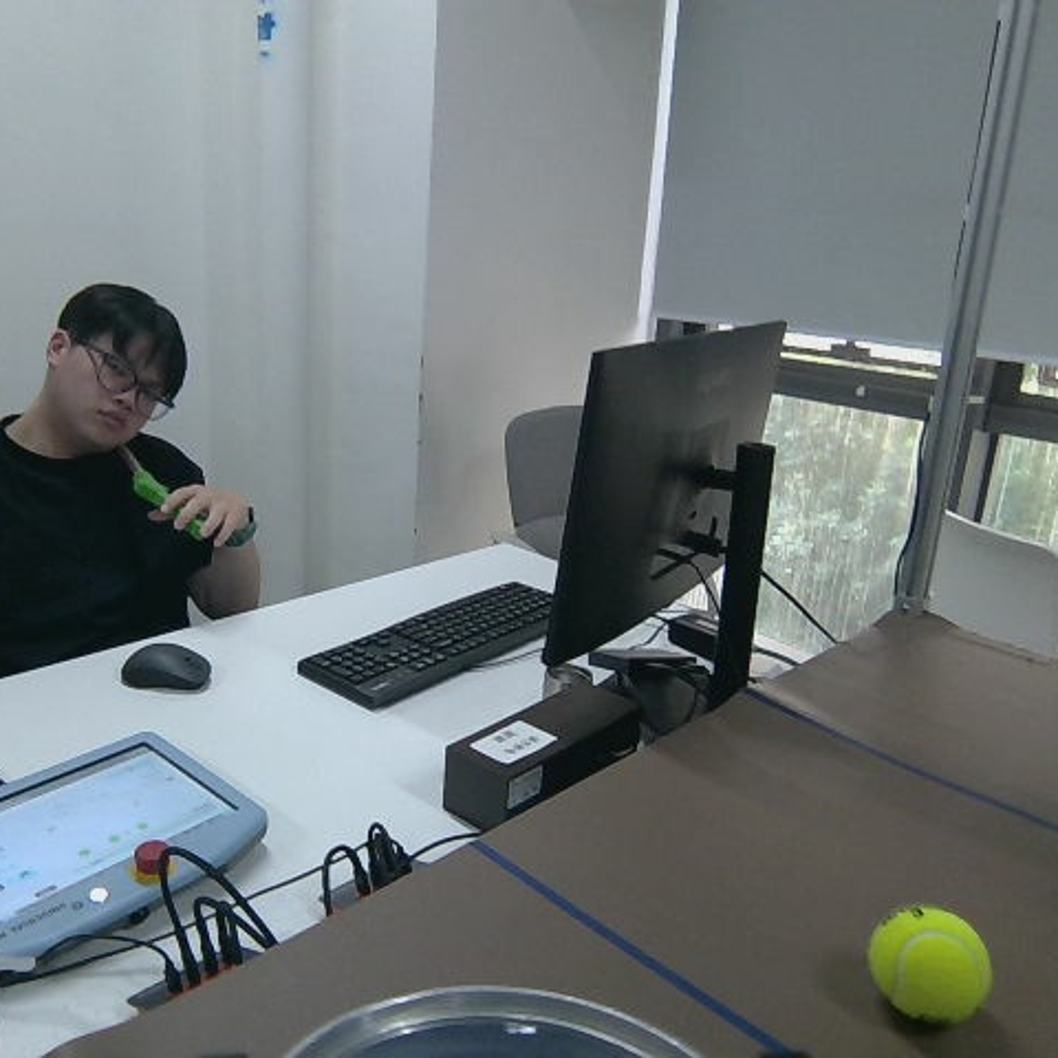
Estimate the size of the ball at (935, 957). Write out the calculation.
Physical size ~ 6.6 cm
Edges: (892, 1002), (968, 925)
Size in pixels = sqrt((968 - 892)**2 + (1002 - 925)**2) = 108 px
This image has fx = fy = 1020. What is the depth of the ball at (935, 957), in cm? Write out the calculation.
Distance = focal length * physical size / size in pixels = 1020 * 6.6 / 108 = 62.3 cm
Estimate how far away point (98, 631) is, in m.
1.497
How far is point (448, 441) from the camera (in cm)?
245.2
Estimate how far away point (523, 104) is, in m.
2.352
